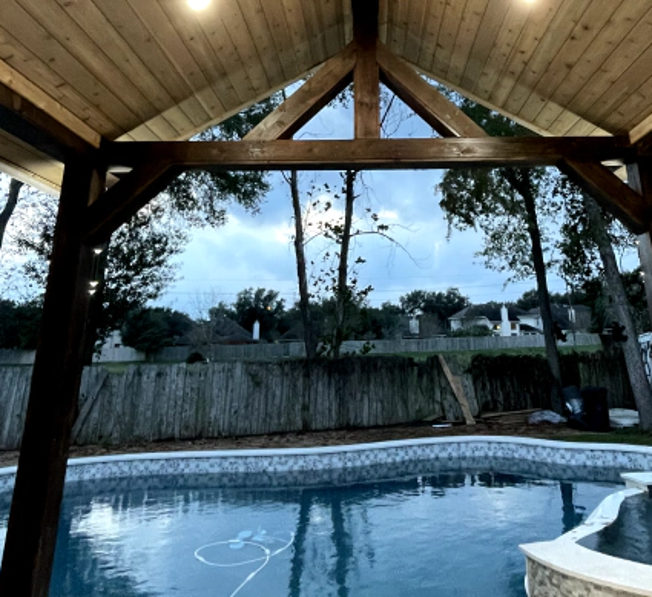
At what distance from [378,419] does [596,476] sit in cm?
448

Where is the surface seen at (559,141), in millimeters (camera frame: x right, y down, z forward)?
(1236, -826, 2531)

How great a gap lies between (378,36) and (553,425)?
28.2 feet

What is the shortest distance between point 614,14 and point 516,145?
2.39 ft

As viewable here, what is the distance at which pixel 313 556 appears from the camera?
205 inches

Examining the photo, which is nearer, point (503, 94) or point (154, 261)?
point (503, 94)

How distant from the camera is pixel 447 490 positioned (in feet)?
23.0

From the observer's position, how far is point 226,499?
24.3 ft

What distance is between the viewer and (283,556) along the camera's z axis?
206 inches

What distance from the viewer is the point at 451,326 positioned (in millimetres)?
39050

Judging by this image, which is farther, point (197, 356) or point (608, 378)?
point (197, 356)

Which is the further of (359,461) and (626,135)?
(359,461)

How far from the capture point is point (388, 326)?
2817cm

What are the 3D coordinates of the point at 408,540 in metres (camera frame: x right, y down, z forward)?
(0.89, 2.50, 5.31)

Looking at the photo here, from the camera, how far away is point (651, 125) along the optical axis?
2313 mm

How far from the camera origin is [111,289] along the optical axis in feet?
41.7

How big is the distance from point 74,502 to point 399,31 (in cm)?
754

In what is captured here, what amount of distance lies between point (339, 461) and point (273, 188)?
309 inches

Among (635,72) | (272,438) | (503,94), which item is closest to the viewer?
(635,72)

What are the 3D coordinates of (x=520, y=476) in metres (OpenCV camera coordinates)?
(2.94, 2.66, 7.41)

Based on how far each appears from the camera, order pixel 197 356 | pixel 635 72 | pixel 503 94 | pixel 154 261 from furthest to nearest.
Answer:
pixel 197 356 > pixel 154 261 > pixel 503 94 > pixel 635 72

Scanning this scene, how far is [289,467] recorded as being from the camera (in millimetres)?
8365

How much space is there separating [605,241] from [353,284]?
544cm
